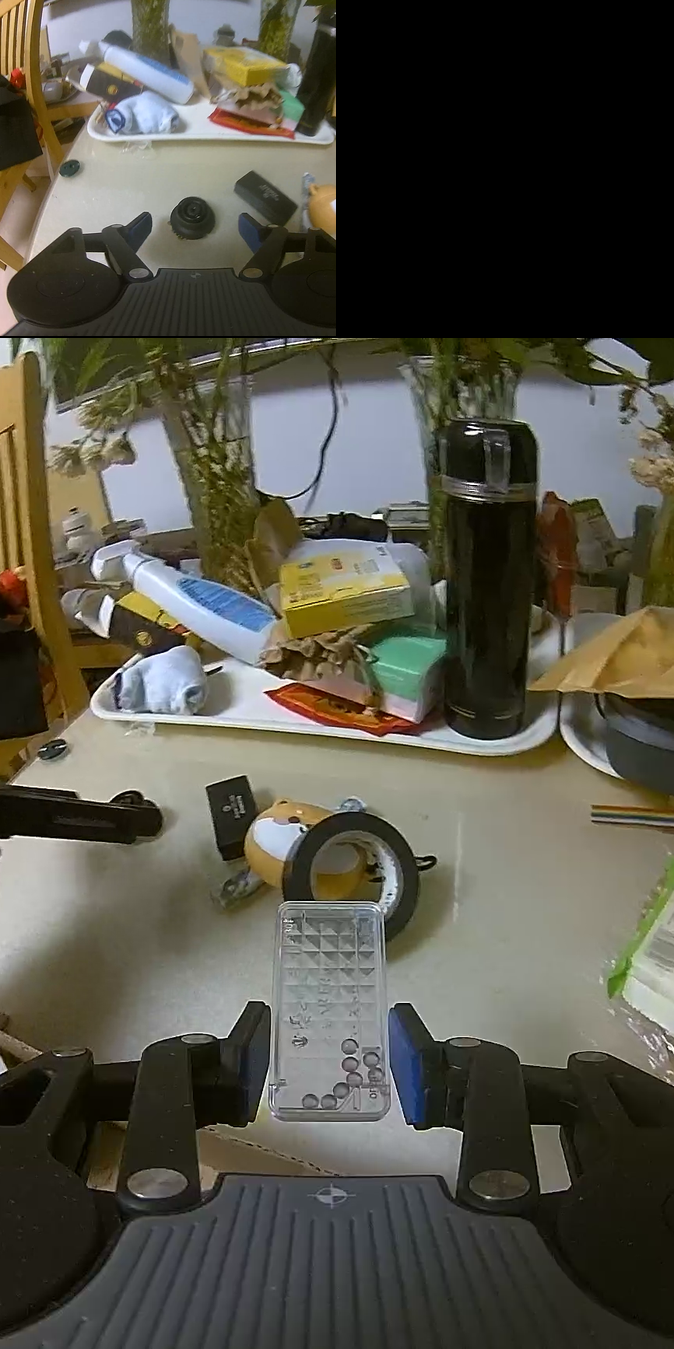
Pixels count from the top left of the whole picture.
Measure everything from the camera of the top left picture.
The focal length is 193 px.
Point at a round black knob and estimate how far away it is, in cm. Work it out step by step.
Location: (192, 218)
Edges: (176, 234), (209, 204)
Span in pixels = √((209 − 176)² + (234 − 204)²) = 45 px
Physical span ≈ 3.9 cm
Depth = focal length × physical span ÷ span in pixels = 193 × 3.9 ÷ 45 = 16.7 cm
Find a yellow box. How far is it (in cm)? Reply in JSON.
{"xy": [244, 66], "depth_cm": 22.0}
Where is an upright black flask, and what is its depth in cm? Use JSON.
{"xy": [321, 82], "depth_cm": 23.4}
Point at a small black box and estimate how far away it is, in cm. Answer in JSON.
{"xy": [265, 198], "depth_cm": 18.3}
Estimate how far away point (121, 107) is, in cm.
22.5
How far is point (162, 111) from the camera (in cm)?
23.9
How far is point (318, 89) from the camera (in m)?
0.24
